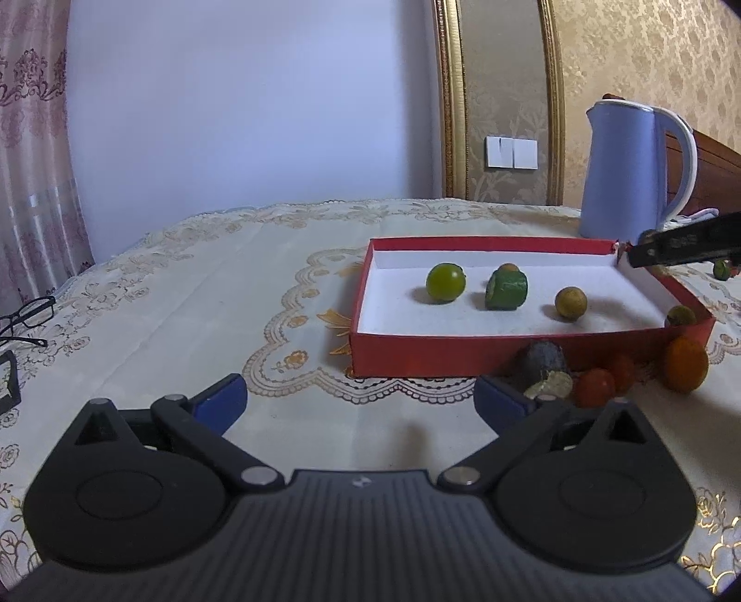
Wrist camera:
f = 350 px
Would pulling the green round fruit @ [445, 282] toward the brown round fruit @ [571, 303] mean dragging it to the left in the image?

No

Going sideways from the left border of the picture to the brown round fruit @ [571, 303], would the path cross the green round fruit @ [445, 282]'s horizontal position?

Yes

